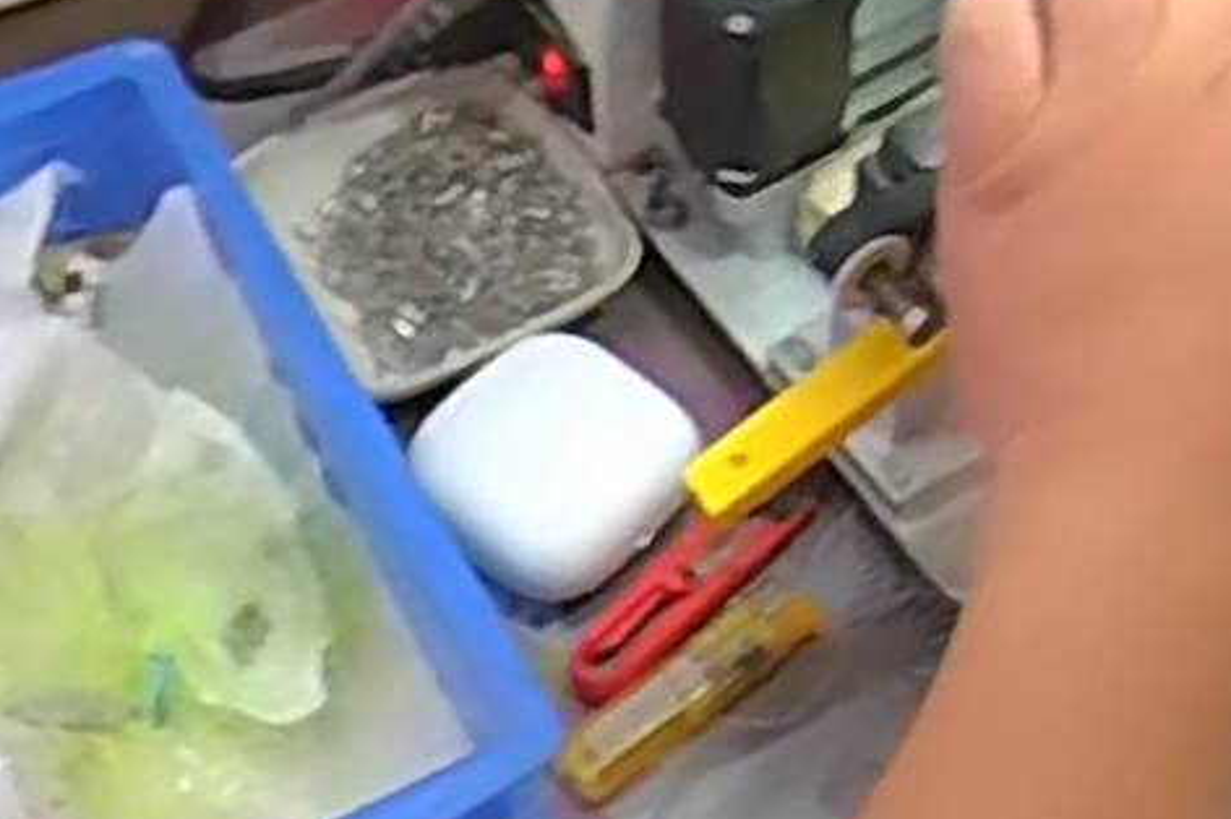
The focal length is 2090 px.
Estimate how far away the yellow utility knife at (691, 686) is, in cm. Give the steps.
Opposite edges: (563, 787), (811, 598)
True size parallel to the image plane ~ 7.9 cm
Size in pixels = sqrt((811 - 563)**2 + (787 - 598)**2) = 312 px
Distance from the camera = focal length * true size / size in pixels = 2090 * 7.9 / 312 = 52.9 cm
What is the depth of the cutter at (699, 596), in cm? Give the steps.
Opposite edges: (586, 710), (801, 497)
True size parallel to the image plane ~ 7.9 cm
Size in pixels = sqrt((801 - 586)**2 + (710 - 497)**2) = 303 px
Distance from the camera = focal length * true size / size in pixels = 2090 * 7.9 / 303 = 54.5 cm
